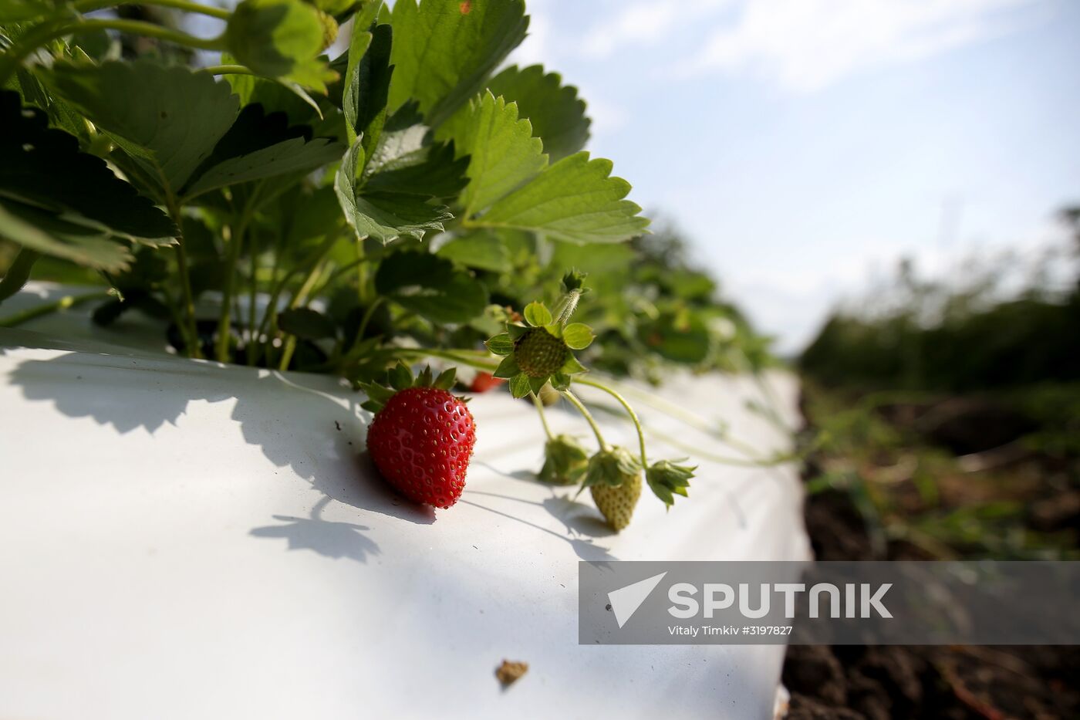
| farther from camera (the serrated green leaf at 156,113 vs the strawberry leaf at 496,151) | The strawberry leaf. |
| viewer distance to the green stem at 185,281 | 19 centimeters. |
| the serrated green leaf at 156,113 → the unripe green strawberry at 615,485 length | 16 centimeters. |
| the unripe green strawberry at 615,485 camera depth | 21 centimeters. |
